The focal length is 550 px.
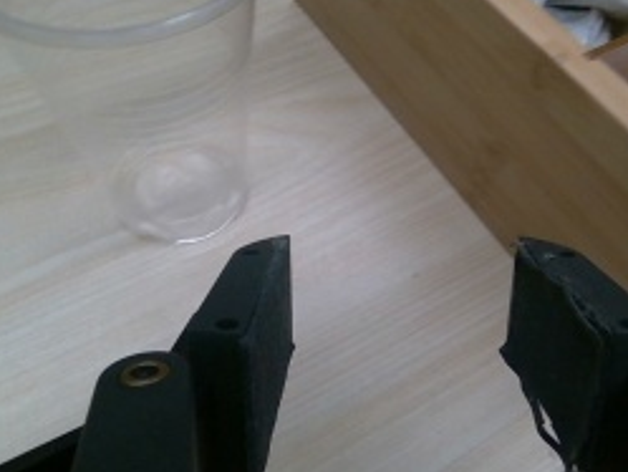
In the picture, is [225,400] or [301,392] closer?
[225,400]

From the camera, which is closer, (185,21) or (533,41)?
(185,21)

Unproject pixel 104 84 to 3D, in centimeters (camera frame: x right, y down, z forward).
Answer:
(-4.5, -3.3, 12.5)

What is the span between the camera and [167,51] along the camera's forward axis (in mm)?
120

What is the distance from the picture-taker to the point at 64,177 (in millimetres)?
212

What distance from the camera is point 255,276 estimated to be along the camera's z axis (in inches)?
3.58

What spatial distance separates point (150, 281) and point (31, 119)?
0.300ft

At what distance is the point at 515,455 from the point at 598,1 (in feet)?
0.480

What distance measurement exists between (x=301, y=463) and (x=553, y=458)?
0.077 meters

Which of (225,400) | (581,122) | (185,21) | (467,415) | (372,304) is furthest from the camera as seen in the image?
(372,304)

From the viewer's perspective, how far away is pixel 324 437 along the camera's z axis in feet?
0.531

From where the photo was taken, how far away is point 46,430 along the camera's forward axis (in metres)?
0.163

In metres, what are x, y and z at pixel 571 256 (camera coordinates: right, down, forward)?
(0.045, 0.003, 0.092)

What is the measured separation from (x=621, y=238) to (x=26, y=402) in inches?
7.06

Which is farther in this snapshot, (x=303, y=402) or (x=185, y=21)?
(x=303, y=402)

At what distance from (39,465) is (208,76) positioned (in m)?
0.095

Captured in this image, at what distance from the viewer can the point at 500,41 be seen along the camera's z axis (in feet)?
0.527

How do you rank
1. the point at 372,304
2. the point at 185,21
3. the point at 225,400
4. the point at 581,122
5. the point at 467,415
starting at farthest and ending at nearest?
1. the point at 372,304
2. the point at 467,415
3. the point at 581,122
4. the point at 185,21
5. the point at 225,400

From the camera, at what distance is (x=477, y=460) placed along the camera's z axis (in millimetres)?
159

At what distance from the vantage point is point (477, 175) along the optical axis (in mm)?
196

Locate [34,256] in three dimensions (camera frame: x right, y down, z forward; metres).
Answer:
(-0.094, 0.007, 0.193)

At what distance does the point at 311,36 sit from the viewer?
0.853ft

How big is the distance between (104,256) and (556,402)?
0.517 ft
